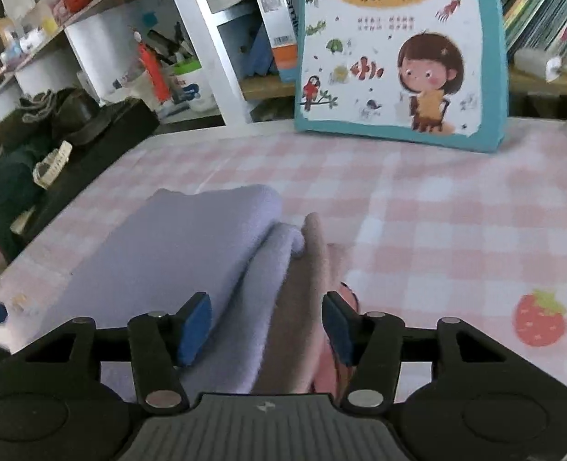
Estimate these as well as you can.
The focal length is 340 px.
**What is the depth value of the counter near [459, 233]?**
0.225 m

**Where along the depth axis is point [25, 142], counting from the camera?**
0.544 m

**is point [110, 14] behind point [454, 69] depth-wise**
yes

